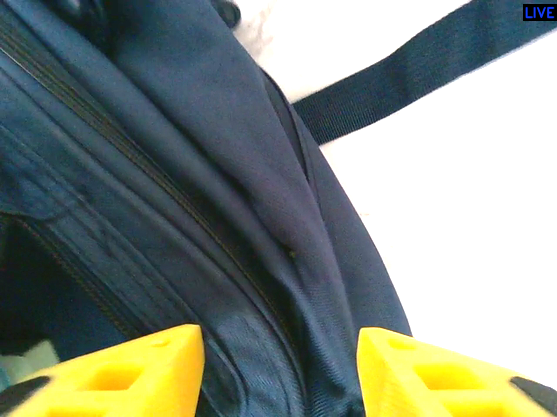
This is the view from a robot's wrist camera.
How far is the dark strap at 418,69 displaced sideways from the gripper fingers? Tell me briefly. 2.3 in to the right or so.
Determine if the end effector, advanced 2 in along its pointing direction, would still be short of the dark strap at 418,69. yep
